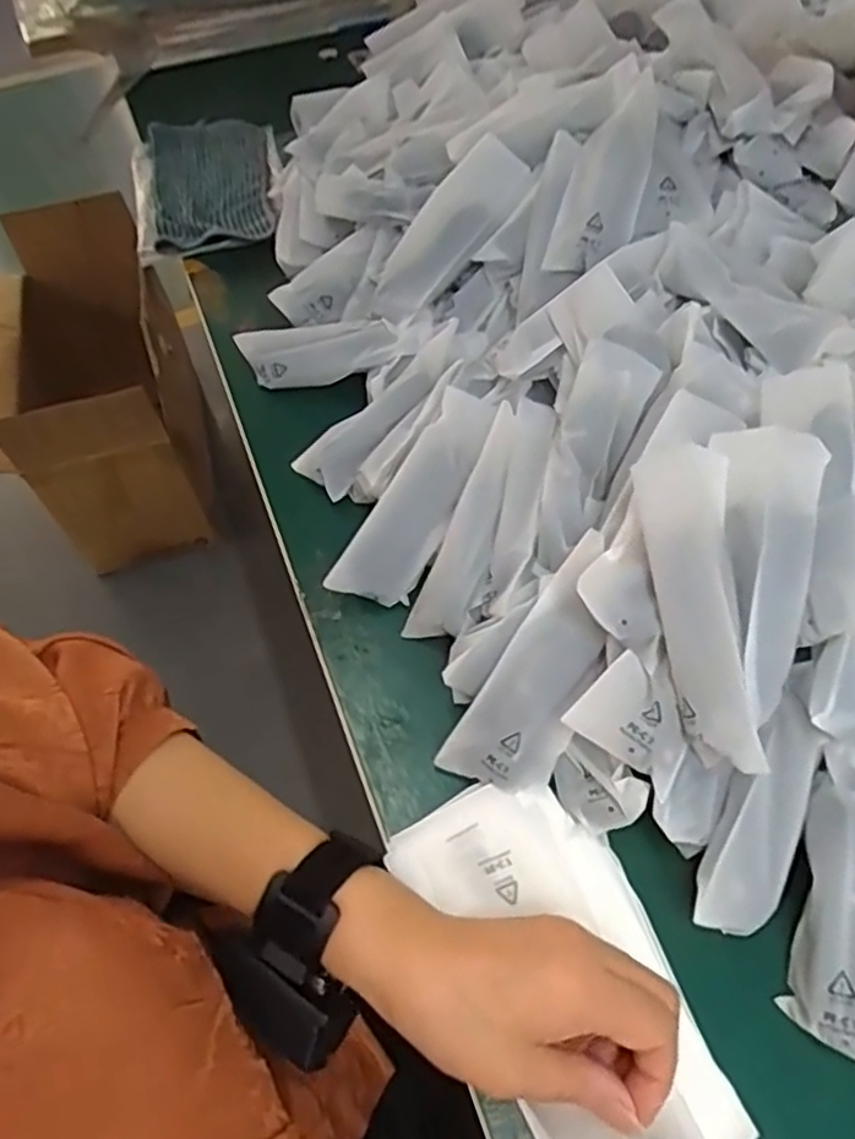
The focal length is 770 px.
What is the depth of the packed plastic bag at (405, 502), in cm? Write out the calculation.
Opposite edges: (486, 398), (360, 596)
Real size ≈ 15.1 cm
Size in pixels = √((486 - 360)² + (596 - 398)²) = 235 px
Depth = focal length · real size / size in pixels = 770 · 15.1 / 235 = 49.5 cm
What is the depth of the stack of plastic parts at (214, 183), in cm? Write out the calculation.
Opposite edges: (131, 168), (280, 168)
Real size ≈ 15.4 cm
Size in pixels = 280 - 131 = 149 px
Depth = focal length · real size / size in pixels = 770 · 15.4 / 149 = 79.6 cm
